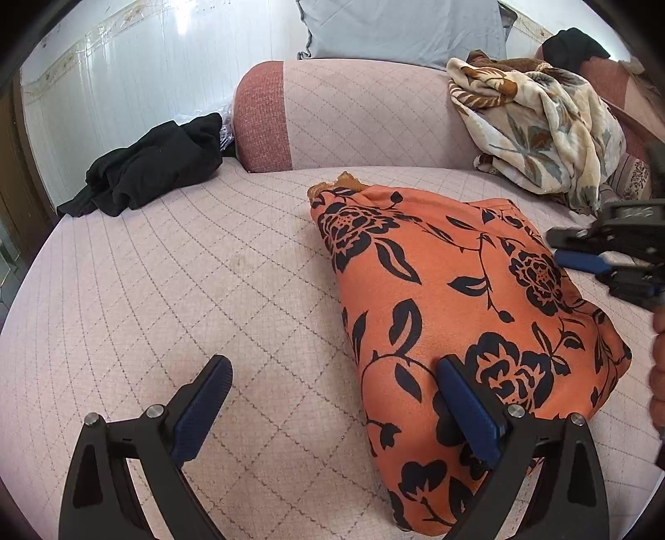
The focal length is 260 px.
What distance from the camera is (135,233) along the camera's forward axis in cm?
27.1

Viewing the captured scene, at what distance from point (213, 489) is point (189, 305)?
0.150m

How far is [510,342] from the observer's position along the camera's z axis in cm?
11.0

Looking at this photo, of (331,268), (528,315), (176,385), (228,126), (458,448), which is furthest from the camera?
(228,126)

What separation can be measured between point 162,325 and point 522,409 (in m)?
0.242

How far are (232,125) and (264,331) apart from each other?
1.346 ft

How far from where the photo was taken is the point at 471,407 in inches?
2.84

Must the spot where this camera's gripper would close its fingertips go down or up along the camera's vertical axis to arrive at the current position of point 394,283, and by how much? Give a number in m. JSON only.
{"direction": "up", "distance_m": 0.036}

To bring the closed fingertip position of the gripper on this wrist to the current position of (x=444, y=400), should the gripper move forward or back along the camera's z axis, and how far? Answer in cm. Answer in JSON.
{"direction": "back", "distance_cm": 3.9}

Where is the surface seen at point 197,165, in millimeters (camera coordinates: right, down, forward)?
(-204, -181, 317)

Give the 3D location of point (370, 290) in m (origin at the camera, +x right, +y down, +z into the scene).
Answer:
(0.020, 0.003, 0.132)

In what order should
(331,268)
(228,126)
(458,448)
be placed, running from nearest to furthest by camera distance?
(458,448)
(331,268)
(228,126)

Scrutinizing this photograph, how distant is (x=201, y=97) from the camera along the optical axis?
1.611 ft

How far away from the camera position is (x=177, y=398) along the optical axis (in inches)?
2.92

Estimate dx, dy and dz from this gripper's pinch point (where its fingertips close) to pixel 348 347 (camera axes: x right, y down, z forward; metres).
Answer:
(0.012, 0.008, 0.043)

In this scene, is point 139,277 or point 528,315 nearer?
point 528,315

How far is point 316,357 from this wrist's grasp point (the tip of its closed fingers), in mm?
41

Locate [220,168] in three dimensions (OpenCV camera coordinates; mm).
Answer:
(-195, -205, 384)

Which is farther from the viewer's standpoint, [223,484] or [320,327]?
[320,327]

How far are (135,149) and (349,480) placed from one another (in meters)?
0.515

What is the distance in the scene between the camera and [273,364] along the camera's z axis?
16.3 centimetres

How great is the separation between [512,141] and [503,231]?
30.3cm

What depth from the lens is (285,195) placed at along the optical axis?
0.322 m

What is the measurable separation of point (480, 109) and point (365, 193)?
379 millimetres

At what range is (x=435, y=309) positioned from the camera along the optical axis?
0.118m

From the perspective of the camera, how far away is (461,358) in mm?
104

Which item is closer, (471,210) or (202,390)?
(202,390)
